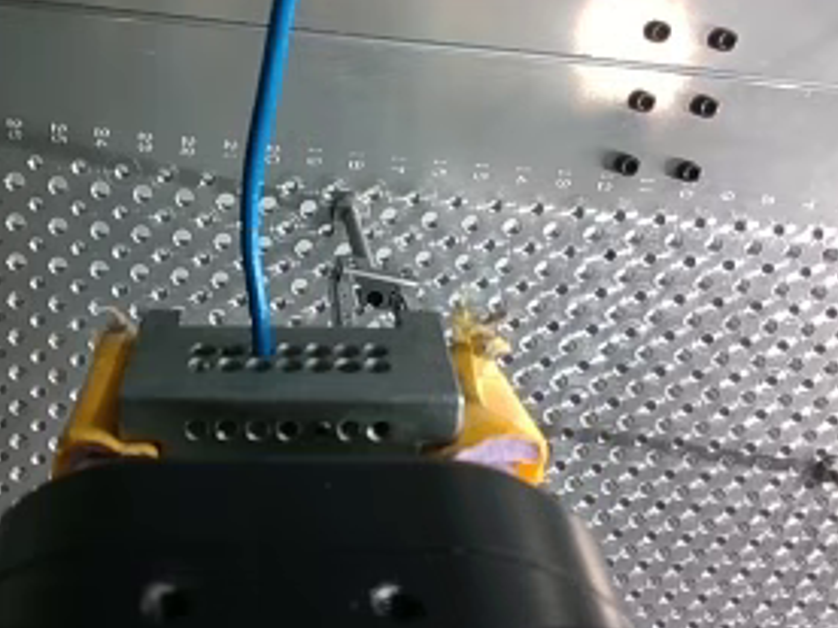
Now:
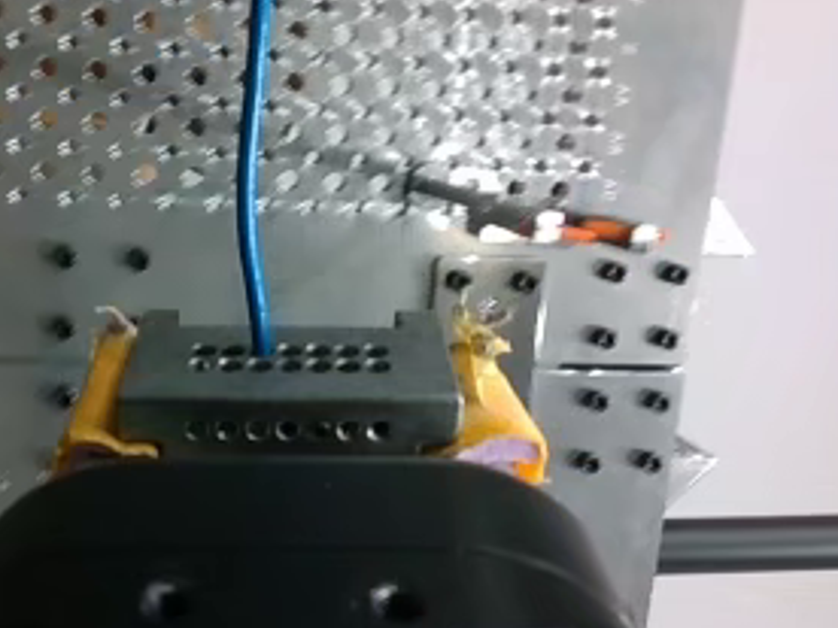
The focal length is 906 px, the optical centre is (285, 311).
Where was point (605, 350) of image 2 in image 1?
out of view
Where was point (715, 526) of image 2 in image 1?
out of view
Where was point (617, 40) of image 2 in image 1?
out of view
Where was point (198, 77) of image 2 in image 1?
out of view
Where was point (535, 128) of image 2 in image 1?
out of view
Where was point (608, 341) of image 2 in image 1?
out of view
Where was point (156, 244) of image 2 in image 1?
out of view
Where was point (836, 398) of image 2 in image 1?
out of view
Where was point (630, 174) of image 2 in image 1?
out of view
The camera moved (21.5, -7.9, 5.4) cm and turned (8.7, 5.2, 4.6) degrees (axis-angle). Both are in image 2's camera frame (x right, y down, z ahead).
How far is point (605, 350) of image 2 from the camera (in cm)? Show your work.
In image 1: out of view, so can't triangulate
Estimated depth ≈ 41.8 cm
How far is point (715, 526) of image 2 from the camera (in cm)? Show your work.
In image 1: out of view, so can't triangulate
Estimated depth ≈ 48.8 cm
